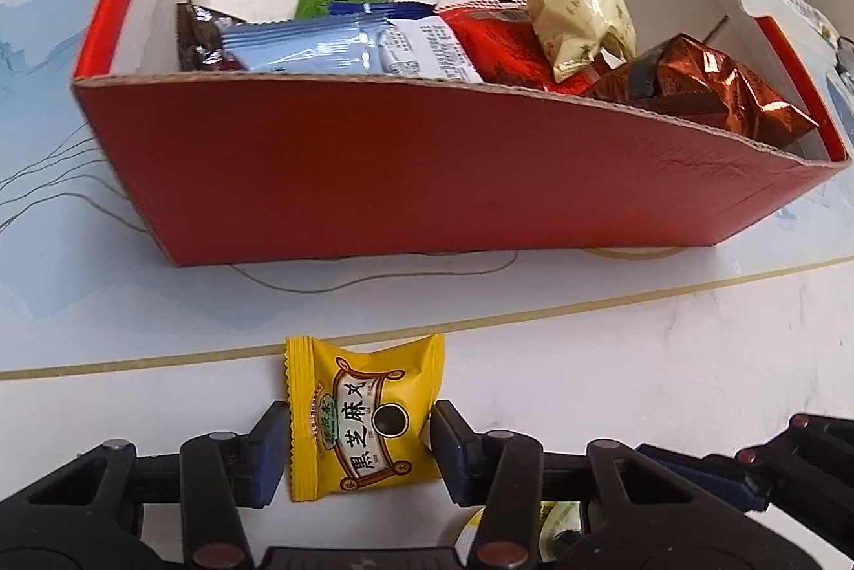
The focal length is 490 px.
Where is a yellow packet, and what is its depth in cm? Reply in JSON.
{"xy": [361, 410], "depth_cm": 14.3}
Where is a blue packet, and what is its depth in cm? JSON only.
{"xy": [335, 43], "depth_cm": 15.2}
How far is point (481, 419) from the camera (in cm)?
17.7
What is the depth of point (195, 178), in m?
0.12
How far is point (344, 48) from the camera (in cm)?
15.3
